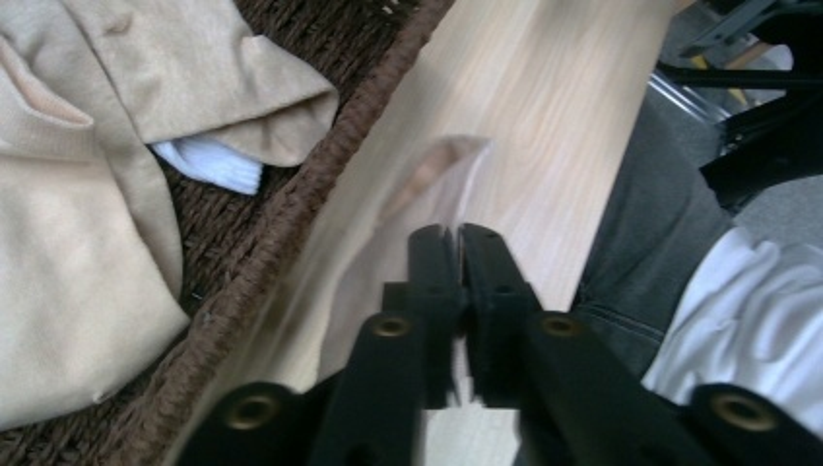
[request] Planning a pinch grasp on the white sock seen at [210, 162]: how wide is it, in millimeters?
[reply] 19 millimeters.
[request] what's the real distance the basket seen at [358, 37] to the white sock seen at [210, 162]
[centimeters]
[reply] 11.0 centimeters.
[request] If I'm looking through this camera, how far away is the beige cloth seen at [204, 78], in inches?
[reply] 7.4 inches.
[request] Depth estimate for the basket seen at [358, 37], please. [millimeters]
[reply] 241 millimeters.
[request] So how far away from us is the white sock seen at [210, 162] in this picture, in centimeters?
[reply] 19.8 centimeters.
